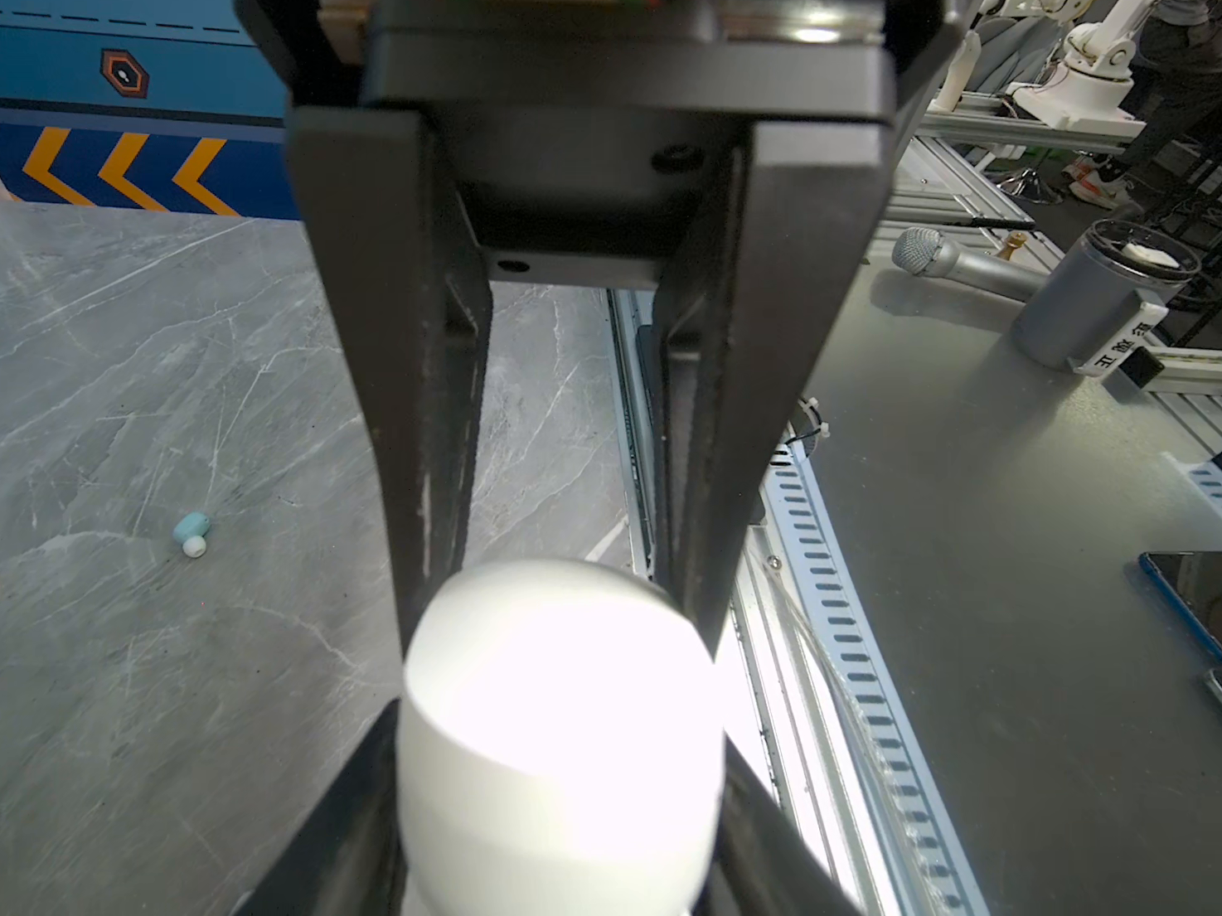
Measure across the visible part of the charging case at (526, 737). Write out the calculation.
Actual span ≈ 4.1 cm
Opposite edges: (396, 737), (724, 737)
Apparent span = 724 - 396 = 328 px
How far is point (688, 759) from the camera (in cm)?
6.5
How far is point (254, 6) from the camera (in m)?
0.075
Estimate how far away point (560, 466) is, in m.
0.422
